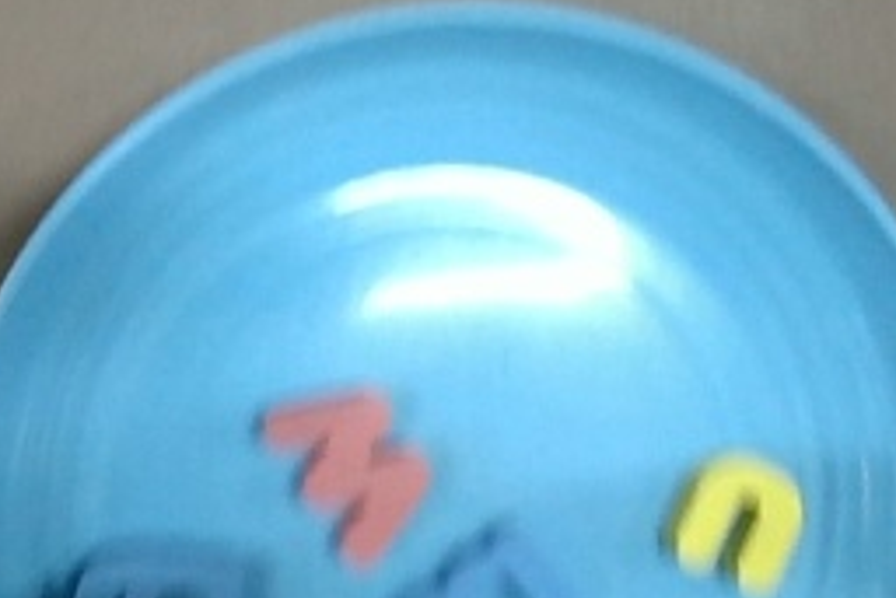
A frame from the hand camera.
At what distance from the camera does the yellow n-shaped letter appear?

27.1 cm

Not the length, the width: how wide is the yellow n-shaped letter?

2.5 cm

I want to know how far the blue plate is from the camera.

26.8 cm

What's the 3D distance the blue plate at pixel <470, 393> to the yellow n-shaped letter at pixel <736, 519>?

6.0 cm

